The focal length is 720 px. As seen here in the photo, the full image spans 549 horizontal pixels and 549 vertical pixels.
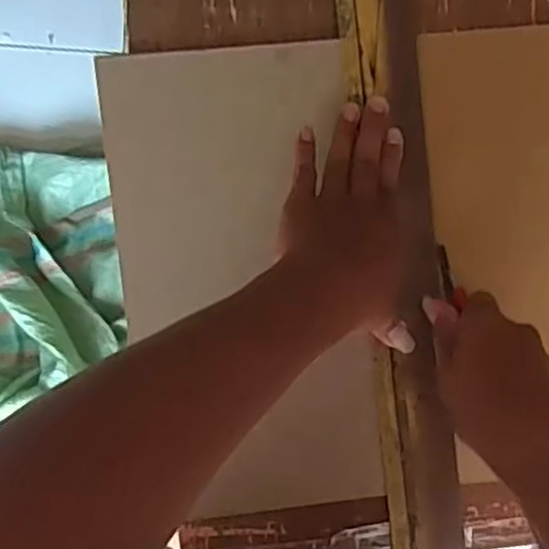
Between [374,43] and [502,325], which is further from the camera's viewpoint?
[374,43]

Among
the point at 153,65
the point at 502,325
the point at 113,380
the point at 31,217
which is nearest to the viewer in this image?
the point at 113,380

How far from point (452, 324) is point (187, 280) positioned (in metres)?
0.194

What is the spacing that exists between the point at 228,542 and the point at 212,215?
0.246 meters

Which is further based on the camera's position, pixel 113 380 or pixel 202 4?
pixel 202 4

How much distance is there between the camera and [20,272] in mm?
1359

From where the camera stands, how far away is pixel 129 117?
1.731 feet

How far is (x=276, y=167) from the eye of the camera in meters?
0.539

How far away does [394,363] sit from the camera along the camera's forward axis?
20.98 inches

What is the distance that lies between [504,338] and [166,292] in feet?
0.792

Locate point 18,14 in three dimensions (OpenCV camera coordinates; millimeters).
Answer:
(-498, -505, 1516)

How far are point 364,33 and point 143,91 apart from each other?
0.545ft

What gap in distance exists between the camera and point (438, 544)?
52.6cm

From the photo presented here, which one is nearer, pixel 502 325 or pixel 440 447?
pixel 502 325

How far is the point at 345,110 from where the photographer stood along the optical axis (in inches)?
21.01

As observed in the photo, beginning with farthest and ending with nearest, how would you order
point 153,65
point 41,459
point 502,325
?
point 153,65
point 502,325
point 41,459

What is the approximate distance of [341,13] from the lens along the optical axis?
54.4 cm

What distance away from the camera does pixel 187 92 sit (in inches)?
20.89

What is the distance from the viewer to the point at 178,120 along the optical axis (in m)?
0.531

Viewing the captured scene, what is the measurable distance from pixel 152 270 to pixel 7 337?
99.6 cm

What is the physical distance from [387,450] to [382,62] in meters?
0.291

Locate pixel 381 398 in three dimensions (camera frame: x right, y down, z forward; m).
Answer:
(0.082, 0.095, 0.535)

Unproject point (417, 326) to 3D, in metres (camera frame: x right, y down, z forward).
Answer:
(0.107, 0.039, 0.524)
